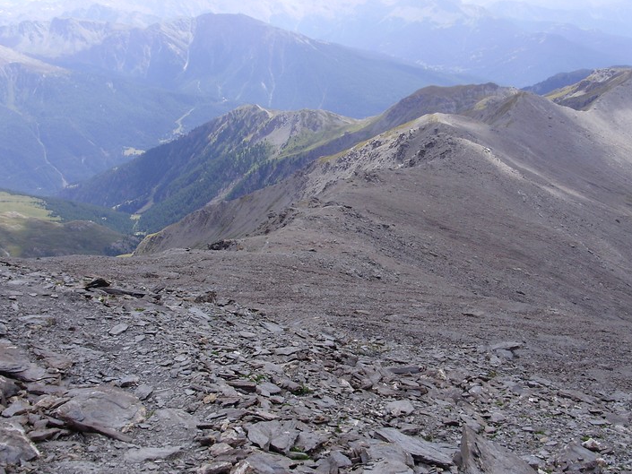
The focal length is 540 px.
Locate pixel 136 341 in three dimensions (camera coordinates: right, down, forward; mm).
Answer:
(-5760, 3370, 17356)

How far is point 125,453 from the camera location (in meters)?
11.7

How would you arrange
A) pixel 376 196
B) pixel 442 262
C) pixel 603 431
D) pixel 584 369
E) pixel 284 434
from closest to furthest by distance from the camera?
pixel 284 434 < pixel 603 431 < pixel 584 369 < pixel 442 262 < pixel 376 196

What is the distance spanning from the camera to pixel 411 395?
1773 cm

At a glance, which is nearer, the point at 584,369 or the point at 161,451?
the point at 161,451

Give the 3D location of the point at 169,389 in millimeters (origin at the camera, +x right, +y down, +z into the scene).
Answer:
(-3995, 4169, 14784)

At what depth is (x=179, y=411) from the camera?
1364 centimetres

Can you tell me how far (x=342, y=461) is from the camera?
478 inches

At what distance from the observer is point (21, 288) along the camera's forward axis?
19.7 meters

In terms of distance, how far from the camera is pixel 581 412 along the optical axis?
62.2 feet

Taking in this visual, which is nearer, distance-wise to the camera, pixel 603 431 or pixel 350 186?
pixel 603 431

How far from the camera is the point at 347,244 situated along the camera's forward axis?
37989mm

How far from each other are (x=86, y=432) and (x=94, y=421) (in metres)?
0.31

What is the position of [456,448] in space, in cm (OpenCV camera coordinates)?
(374, 562, 1428)

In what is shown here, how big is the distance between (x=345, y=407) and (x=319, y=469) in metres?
3.86

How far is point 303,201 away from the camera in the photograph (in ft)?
173

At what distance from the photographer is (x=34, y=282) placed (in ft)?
68.0

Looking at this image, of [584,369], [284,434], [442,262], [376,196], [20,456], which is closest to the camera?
[20,456]

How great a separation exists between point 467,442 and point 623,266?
4737 centimetres

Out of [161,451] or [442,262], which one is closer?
[161,451]

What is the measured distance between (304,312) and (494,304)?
1331cm

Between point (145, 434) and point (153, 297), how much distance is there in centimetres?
1046

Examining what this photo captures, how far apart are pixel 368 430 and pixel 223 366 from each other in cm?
486
